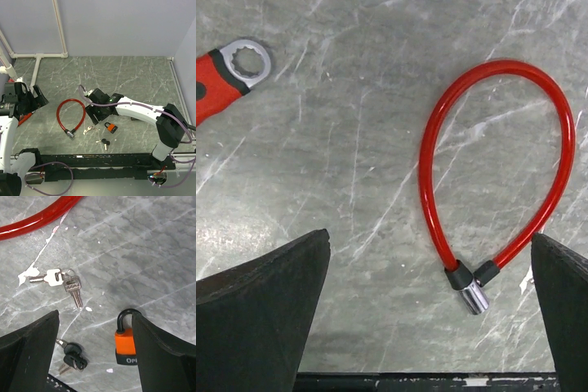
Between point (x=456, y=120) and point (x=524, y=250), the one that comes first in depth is point (x=456, y=120).
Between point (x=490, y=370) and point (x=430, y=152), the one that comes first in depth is point (x=430, y=152).
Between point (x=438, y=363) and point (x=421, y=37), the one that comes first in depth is point (x=421, y=37).
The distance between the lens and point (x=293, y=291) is 12.0 centimetres.
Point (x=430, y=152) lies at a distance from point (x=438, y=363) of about 23.1 centimetres.
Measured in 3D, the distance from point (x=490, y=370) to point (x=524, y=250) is 15.1 centimetres.
